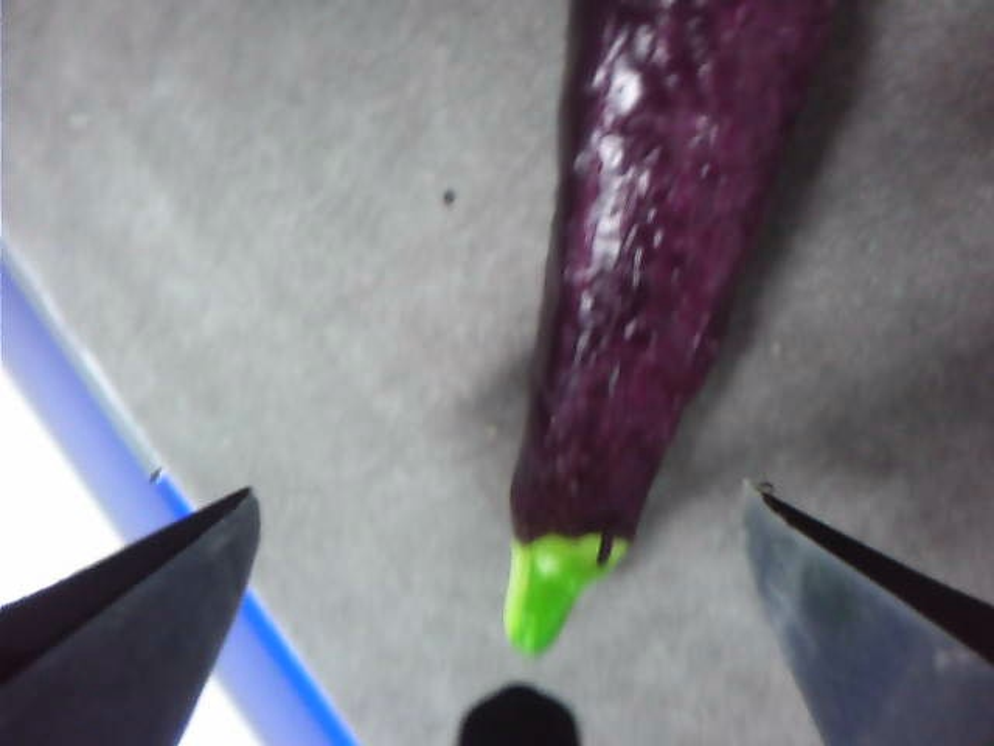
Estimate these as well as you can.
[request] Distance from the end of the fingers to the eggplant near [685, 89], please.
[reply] around 8.0 centimeters
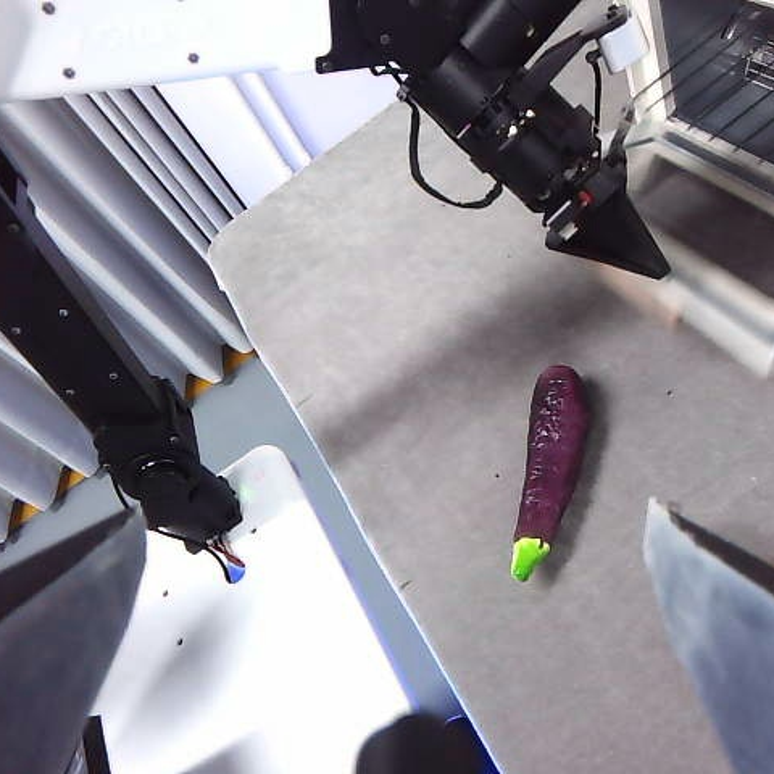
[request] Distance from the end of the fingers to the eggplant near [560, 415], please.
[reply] around 41.6 centimeters
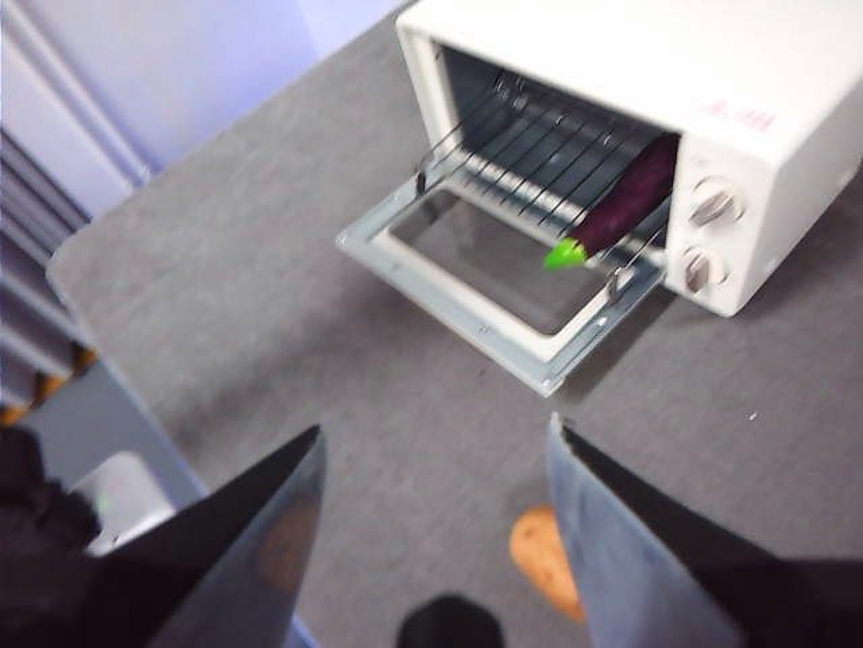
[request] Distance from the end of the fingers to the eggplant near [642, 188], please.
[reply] around 42.0 centimeters
